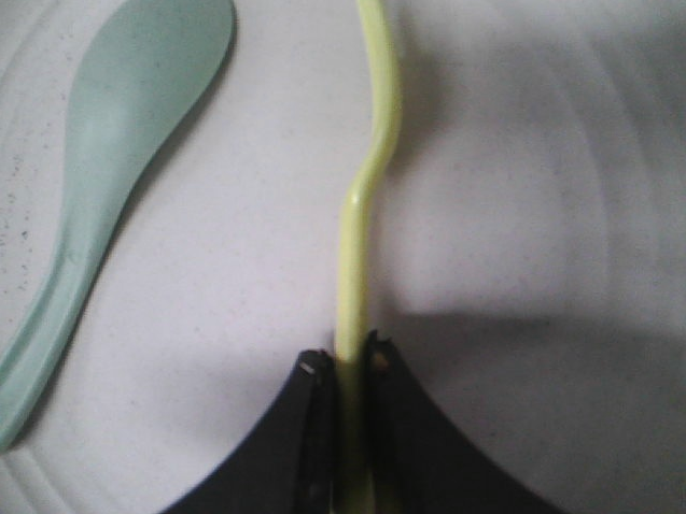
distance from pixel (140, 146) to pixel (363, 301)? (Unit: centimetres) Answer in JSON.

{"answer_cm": 7.2}

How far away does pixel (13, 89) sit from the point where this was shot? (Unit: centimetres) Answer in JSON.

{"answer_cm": 15.4}

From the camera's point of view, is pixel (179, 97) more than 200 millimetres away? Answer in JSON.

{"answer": false}

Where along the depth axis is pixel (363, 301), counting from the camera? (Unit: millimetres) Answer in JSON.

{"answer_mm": 124}

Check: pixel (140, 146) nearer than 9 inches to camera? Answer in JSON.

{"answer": true}

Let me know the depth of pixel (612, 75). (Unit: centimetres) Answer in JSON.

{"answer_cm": 12.0}

